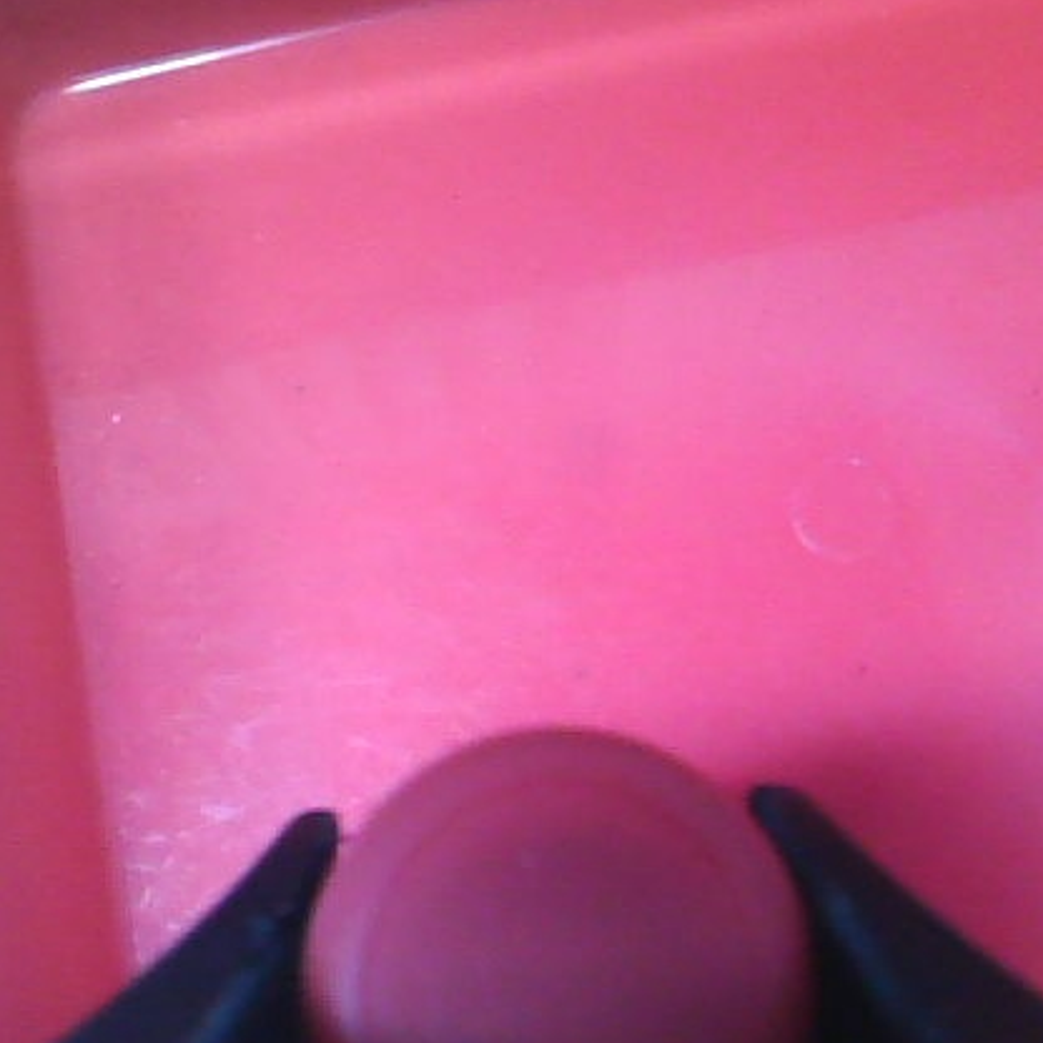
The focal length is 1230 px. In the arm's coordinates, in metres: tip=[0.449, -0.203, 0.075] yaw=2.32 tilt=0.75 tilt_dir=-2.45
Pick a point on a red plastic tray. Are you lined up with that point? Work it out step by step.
Red plastic tray: at (806, 384)
Spot straight below the gripper: (565, 896)
Offset right in the image: about 0.042 m
Offset up in the image: about 0.081 m
Image right, in the arm's axes = (cos(yaw), sin(yaw)) = (cos(2.32), sin(2.32)) = (-0.681, 0.732)
Image up, in the arm's axes = (-sin(yaw), cos(yaw)) = (-0.732, -0.681)
Move = offset right * image right + offset up * image up = 0.042 * (-0.681, 0.732) + 0.081 * (-0.732, -0.681) = (-0.088, -0.024) m
Goal = tip + move = (0.449, -0.203) + (-0.088, -0.024) = (0.361, -0.227) m
Distance to move = sqrt((-0.088)^2 + (-0.024)^2) = 0.091 m
Lined up (within 0.02 m)? 0.091 >= 0.02, so no
